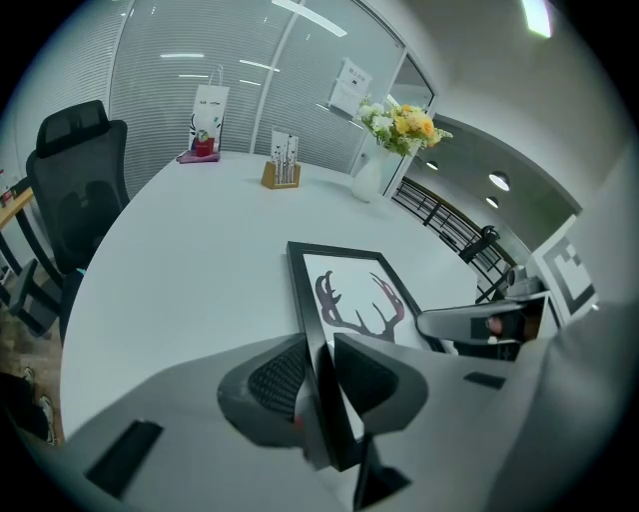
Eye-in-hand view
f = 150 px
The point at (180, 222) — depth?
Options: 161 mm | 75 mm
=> 161 mm
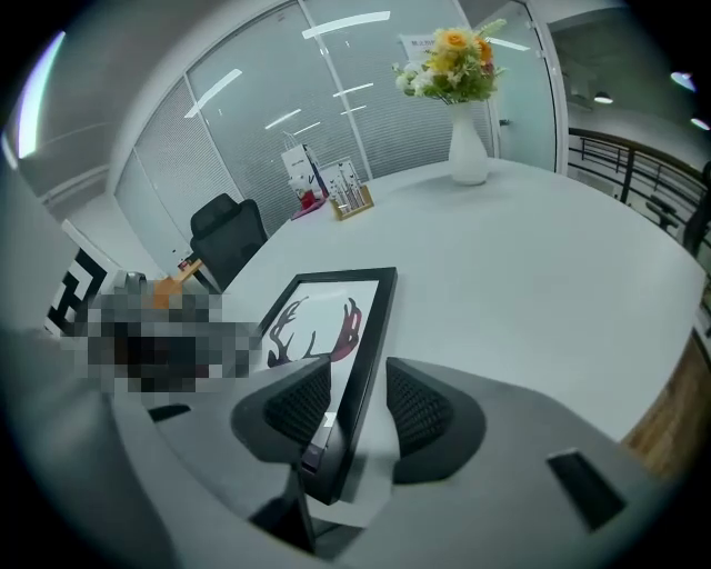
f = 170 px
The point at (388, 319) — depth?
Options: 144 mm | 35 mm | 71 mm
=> 144 mm
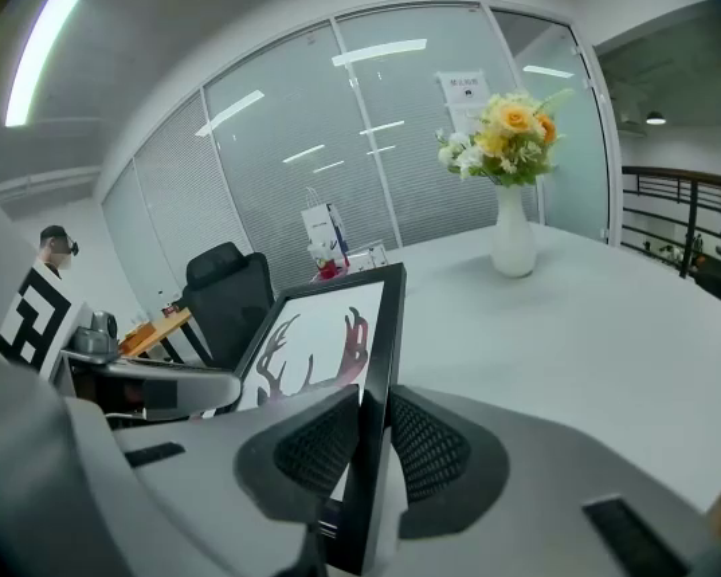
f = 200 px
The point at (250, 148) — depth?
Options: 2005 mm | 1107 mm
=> 1107 mm
